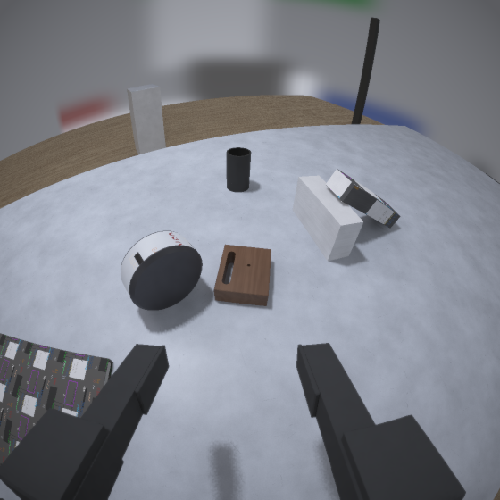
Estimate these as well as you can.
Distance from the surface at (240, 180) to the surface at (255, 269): 200 mm
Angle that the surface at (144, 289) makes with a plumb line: 0°
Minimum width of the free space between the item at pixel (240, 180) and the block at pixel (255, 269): 158 mm
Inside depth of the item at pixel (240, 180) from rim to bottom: 67 mm
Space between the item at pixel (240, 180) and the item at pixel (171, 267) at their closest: 194 mm
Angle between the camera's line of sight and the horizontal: 45°
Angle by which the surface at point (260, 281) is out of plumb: 90°
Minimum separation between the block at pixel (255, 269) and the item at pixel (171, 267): 18 mm
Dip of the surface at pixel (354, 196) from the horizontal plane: 90°
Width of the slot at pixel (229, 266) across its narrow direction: 10 mm
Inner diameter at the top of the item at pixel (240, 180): 37 mm
